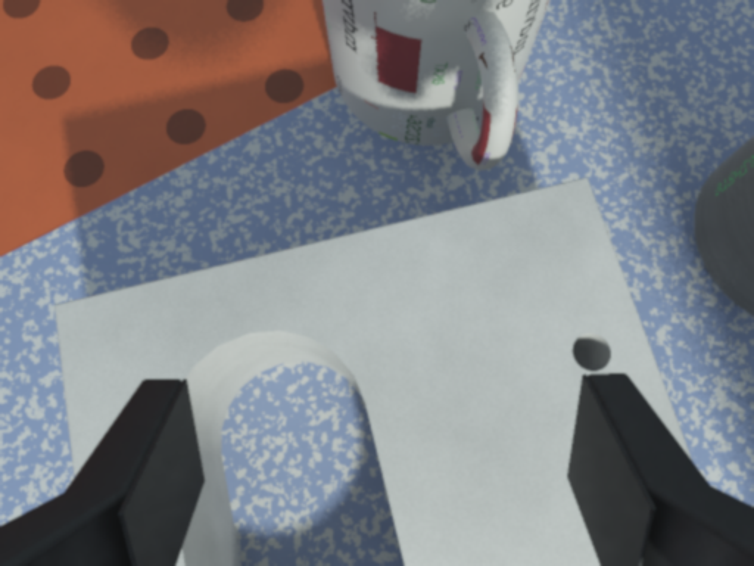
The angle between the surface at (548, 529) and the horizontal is 0 degrees.
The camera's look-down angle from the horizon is 74 degrees.
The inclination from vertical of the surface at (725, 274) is 0 degrees.
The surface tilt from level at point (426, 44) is 89 degrees.
